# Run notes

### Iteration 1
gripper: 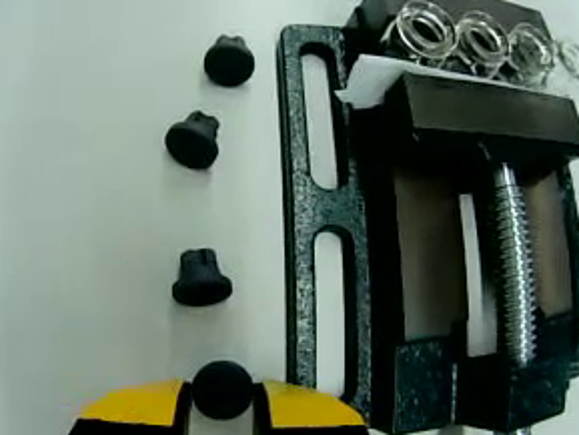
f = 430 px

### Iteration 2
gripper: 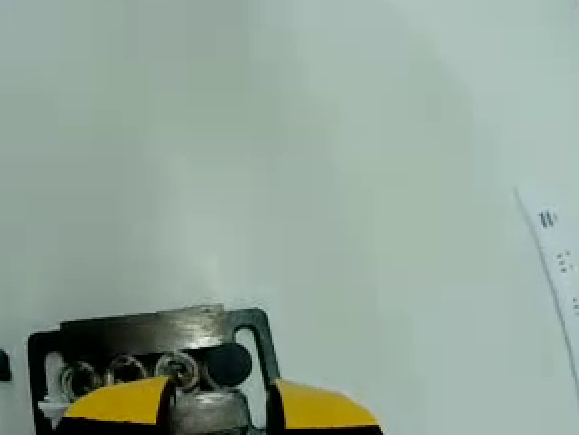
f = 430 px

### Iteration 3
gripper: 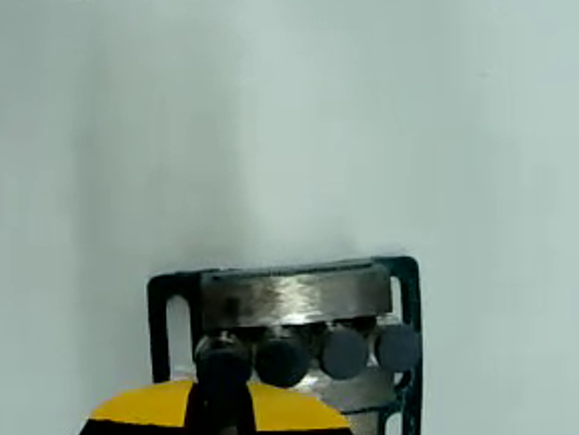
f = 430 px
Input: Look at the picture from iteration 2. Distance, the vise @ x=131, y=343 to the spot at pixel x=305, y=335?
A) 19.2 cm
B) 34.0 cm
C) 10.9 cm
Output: C)
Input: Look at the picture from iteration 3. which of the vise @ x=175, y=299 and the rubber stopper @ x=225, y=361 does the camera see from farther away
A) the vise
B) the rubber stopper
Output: A)
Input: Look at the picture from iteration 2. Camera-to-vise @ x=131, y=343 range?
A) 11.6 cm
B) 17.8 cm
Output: B)
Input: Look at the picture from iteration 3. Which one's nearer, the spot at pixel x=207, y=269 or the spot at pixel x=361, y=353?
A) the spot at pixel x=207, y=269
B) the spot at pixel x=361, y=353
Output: B)
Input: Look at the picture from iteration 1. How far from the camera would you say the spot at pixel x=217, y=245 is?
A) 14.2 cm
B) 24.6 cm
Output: A)
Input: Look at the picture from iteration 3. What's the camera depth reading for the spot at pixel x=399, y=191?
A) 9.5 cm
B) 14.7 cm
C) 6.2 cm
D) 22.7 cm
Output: D)
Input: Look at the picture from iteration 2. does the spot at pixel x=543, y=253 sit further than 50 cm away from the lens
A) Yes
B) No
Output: B)
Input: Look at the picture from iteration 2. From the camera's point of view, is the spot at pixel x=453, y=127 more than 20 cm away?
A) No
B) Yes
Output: B)
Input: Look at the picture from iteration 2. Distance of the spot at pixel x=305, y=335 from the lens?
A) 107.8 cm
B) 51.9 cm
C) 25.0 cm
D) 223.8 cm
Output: C)
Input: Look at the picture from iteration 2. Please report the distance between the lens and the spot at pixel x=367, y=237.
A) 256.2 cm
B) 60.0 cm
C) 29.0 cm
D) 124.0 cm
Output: C)
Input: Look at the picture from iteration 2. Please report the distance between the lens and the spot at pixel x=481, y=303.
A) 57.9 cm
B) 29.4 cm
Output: B)
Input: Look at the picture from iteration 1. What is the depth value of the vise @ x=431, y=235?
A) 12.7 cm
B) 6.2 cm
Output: A)
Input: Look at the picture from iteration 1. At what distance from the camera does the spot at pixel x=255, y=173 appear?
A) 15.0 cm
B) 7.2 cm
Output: A)
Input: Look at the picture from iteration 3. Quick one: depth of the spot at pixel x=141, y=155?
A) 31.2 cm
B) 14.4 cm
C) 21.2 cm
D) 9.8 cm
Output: C)
